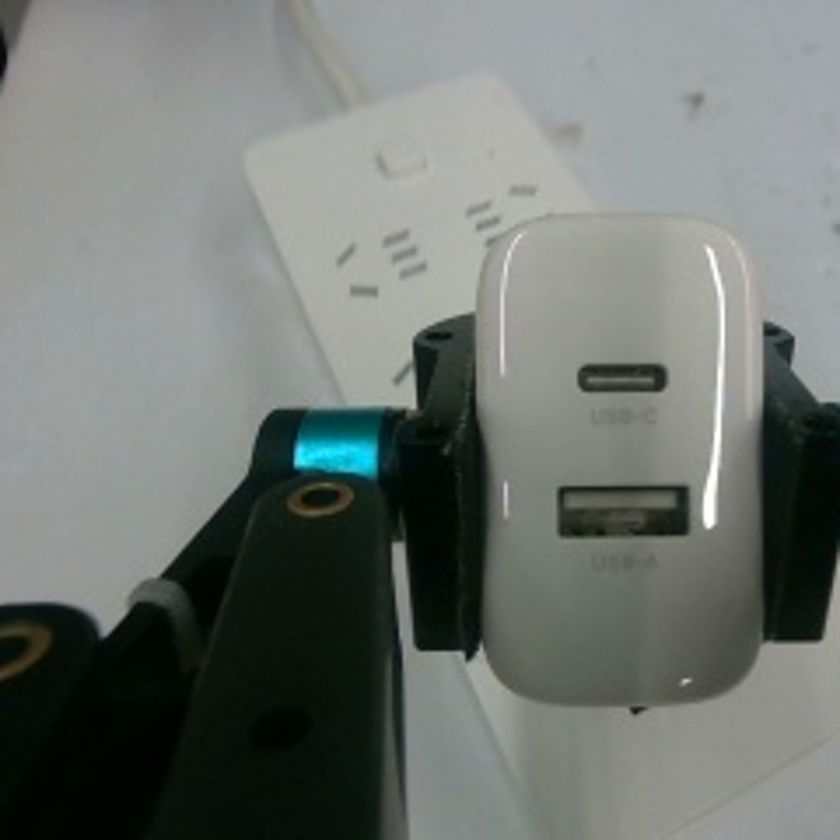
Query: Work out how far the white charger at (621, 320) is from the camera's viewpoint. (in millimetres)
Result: 95 mm.
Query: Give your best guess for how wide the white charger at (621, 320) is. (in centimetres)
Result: 3.4 cm.
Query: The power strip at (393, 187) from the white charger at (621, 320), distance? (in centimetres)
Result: 14.4 cm.
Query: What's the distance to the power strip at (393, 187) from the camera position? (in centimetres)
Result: 21.8 cm.
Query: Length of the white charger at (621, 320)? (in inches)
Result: 2.4 in.
